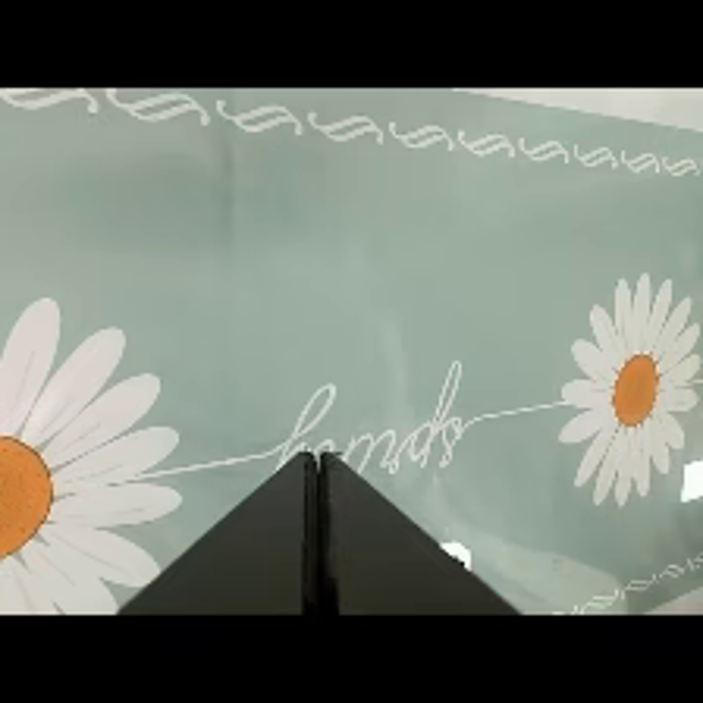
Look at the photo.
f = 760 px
**What's the distance between the surface at (654,255) and the surface at (130,541), in cm? Leave out the unit.**
29.2

**which is nearer, the surface at (500,240) or the surface at (698,227)**
surface at (500,240)

**quick q: the surface at (654,255) farther from cam than the surface at (334,362)? Return a boolean.**
True

**The surface at (130,541) or the surface at (475,249), farther from camera?**
surface at (475,249)

**What depth would a depth sensor at the camera report for the surface at (290,324), in cm? Leave out the unit.**
26.5

**How far do you reckon the surface at (500,240) is from the surface at (475,249), in cm? Leave out the unit.**
1.5

